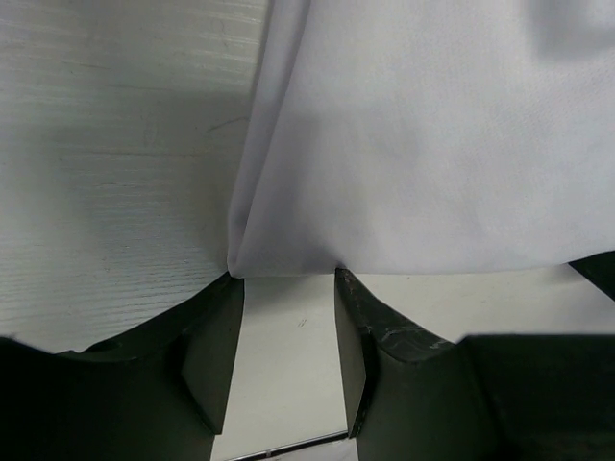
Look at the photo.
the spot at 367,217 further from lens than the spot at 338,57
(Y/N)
Y
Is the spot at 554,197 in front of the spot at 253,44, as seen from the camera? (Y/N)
N
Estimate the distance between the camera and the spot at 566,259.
Its depth is about 19.2 centimeters.
